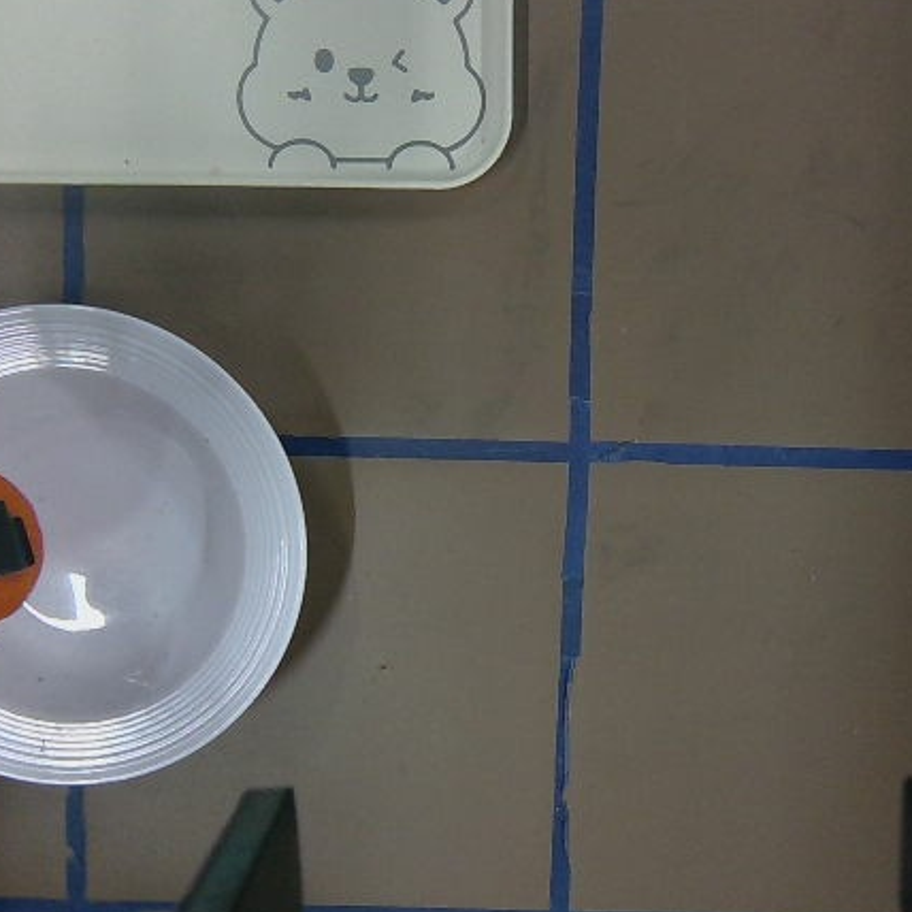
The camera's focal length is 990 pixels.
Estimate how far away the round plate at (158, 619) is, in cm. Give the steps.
Actual size ≈ 22.5 cm
Opposite edges: (53, 304), (90, 782)
Apparent size = √((90 − 53)² + (782 − 304)²) = 479 px
Distance = focal length × actual size / apparent size = 990 × 22.5 / 479 = 46.5 cm
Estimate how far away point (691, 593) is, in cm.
49.5
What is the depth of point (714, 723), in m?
0.501
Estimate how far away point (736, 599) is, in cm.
49.5
